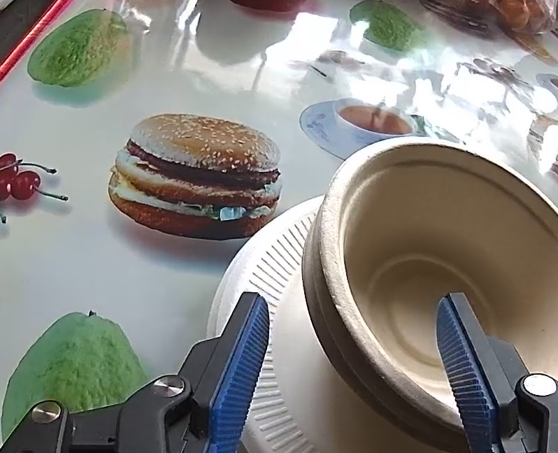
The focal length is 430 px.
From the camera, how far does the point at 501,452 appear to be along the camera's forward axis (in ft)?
0.20

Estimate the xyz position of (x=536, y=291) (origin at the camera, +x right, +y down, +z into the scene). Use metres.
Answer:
(0.115, 0.032, 0.168)

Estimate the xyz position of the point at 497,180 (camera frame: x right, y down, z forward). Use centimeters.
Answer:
(9.9, -2.0, 17.7)

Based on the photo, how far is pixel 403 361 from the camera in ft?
0.53

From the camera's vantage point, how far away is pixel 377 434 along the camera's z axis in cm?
15.3

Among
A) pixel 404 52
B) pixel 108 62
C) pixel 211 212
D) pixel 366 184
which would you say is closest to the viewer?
pixel 366 184

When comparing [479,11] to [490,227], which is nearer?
[490,227]

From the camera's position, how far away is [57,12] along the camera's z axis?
284mm

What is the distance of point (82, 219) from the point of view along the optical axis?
0.669ft

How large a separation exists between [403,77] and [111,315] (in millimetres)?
271

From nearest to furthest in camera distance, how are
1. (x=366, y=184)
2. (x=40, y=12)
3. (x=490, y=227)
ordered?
(x=366, y=184)
(x=490, y=227)
(x=40, y=12)

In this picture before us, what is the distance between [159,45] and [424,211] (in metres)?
0.22

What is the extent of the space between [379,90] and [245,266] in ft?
0.62

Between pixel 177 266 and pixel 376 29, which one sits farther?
pixel 376 29

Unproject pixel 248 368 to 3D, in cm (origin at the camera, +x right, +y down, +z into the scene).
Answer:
(-0.8, 3.4, 10.1)

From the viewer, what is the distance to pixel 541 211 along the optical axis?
0.17 metres

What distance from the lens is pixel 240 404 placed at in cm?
9.1

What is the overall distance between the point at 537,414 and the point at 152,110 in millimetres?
246

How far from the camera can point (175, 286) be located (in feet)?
0.65

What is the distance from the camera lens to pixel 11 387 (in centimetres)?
15.5

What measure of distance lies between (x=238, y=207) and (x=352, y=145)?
87 mm

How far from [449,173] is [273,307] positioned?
96mm

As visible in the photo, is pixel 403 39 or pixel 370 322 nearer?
pixel 370 322
